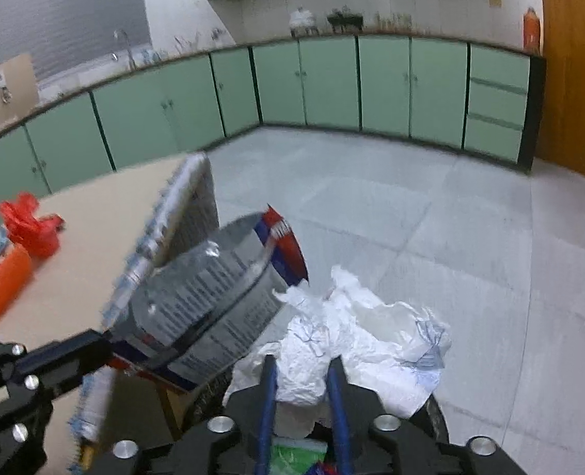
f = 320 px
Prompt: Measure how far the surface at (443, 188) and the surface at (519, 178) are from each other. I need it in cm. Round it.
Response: about 62 centimetres

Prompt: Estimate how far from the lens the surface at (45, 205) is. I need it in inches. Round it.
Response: about 22 inches

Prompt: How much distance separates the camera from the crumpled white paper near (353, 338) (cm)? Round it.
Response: about 13 centimetres

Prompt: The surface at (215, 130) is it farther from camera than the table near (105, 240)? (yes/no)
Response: yes

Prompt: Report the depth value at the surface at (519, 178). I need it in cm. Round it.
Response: about 154 centimetres

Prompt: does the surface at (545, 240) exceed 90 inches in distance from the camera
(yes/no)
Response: no

